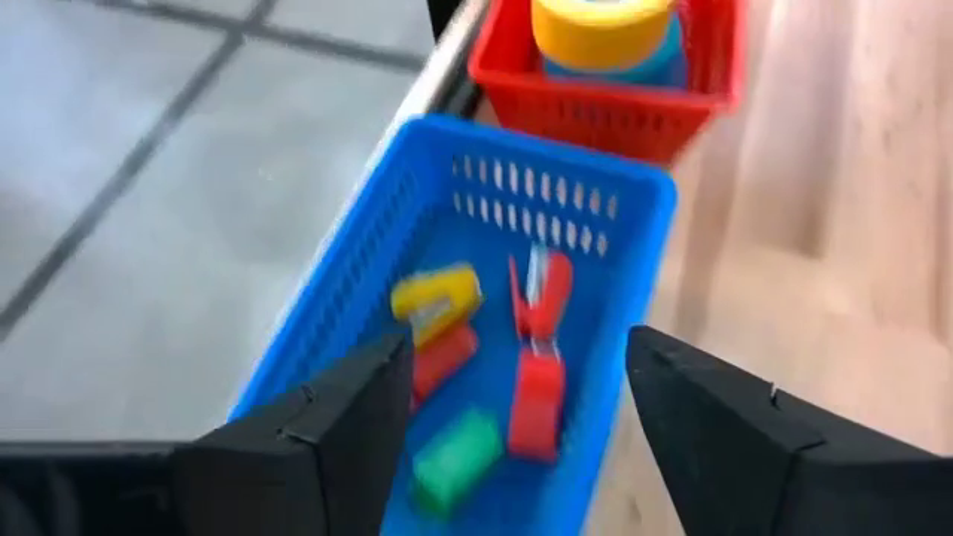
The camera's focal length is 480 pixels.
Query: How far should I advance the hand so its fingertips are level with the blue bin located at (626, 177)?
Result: Looks like 0.079 metres.
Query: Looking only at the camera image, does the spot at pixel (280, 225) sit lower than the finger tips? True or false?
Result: False.
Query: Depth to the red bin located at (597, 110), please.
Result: About 0.207 metres from the camera.
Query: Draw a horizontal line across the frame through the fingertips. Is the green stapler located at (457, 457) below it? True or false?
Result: True.
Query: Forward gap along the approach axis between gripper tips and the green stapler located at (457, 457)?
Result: About 0.040 metres, forward only.
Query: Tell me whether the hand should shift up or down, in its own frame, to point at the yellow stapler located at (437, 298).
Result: In the gripper's own frame, the vertical direction toward the yellow stapler located at (437, 298) is down.
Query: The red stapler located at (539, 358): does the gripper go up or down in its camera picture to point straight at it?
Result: The gripper should go down.
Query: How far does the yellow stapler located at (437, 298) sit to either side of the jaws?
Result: Looks like 0.028 metres to the left.
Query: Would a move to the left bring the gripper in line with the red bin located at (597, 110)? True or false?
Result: False.
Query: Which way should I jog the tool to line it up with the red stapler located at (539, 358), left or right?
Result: Right, no doubt.
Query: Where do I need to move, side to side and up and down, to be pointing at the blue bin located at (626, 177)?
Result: I'd say 0.042 metres to the right and 0.028 metres up.
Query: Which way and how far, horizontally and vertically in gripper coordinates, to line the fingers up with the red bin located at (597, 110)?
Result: In the gripper's frame, pointing the fingers straight at the red bin located at (597, 110) calls for a shift of 0.040 metres to the right and 0.050 metres up.
